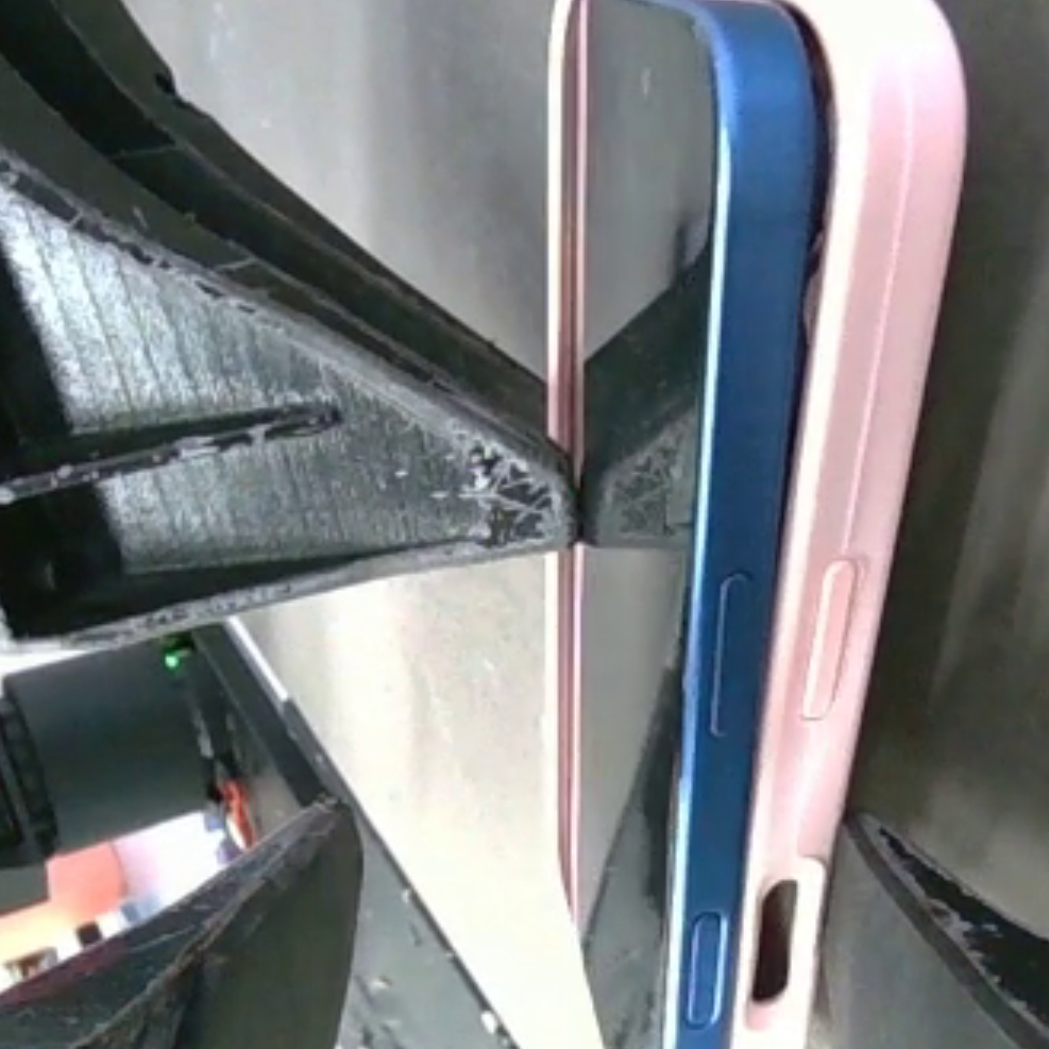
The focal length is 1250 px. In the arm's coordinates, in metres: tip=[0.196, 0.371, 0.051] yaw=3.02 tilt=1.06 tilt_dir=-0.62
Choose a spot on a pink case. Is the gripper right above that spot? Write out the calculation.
Pink case: pixel (878, 27)
Where the gripper would land: (621, 818)
Gap right in the image: about 0.026 m
Gap up in the image: about 0.086 m
Image right, in the arm's axes = (cos(yaw), sin(yaw)) = (cos(3.02), sin(3.02)) = (-0.993, 0.121)
Image up, in the arm's axes = (-sin(yaw), cos(yaw)) = (-0.121, -0.993)
Move = gap right * image right + gap up * image up = 0.026 * (-0.993, 0.121) + 0.086 * (-0.121, -0.993) = (-0.036, -0.082) m
New position = tip + move = (0.196, 0.371) + (-0.036, -0.082) = (0.160, 0.289) m
Length of the move = sqrt((-0.036)^2 + (-0.082)^2) = 0.090 m
Lined up (within 0.02 m)? 0.090 >= 0.02, so no
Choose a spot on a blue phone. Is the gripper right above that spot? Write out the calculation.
Blue phone: pixel (699, 138)
Where the gripper would land: (621, 818)
Gap right in the image: about 0.019 m
Gap up in the image: about 0.078 m
Image right, in the arm's axes = (cos(yaw), sin(yaw)) = (cos(3.02), sin(3.02)) = (-0.993, 0.121)
Image up, in the arm's axes = (-sin(yaw), cos(yaw)) = (-0.121, -0.993)
Move = gap right * image right + gap up * image up = 0.019 * (-0.993, 0.121) + 0.078 * (-0.121, -0.993) = (-0.028, -0.075) m
New position = tip + move = (0.196, 0.371) + (-0.028, -0.075) = (0.168, 0.296) m
Length of the move = sqrt((-0.028)^2 + (-0.075)^2) = 0.080 m
Lined up (within 0.02 m)? 0.080 >= 0.02, so no
